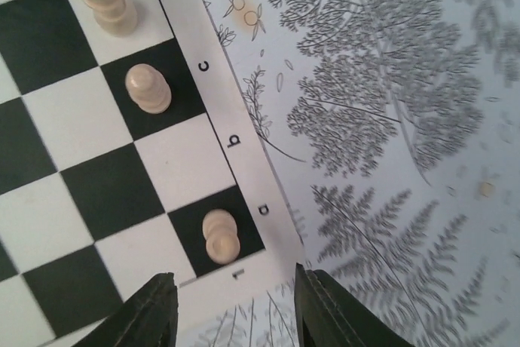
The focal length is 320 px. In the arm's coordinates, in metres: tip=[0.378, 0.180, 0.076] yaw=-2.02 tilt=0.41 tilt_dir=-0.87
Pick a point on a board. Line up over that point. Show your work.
Board: at (71, 183)
Where the gripper would land: (228, 253)
Offset right in the picture ≈ -0.069 m
Offset up in the picture ≈ 0.026 m
Picture right, in the arm's axes = (cos(yaw), sin(yaw)) = (cos(-2.02), sin(-2.02)) = (-0.434, -0.901)
Picture up, in the arm's axes = (-sin(yaw), cos(yaw)) = (0.901, -0.434)
Move = offset right × picture right + offset up × picture up = -0.069 × (-0.434, -0.901) + 0.026 × (0.901, -0.434) = (0.053, 0.051) m
Goal = tip + move = (0.378, 0.180) + (0.053, 0.051) = (0.431, 0.231) m
Distance to move = √(0.053² + 0.051²) = 0.074 m
Lined up to begin with (within 0.02 m)? 0.074 ≥ 0.02, so no
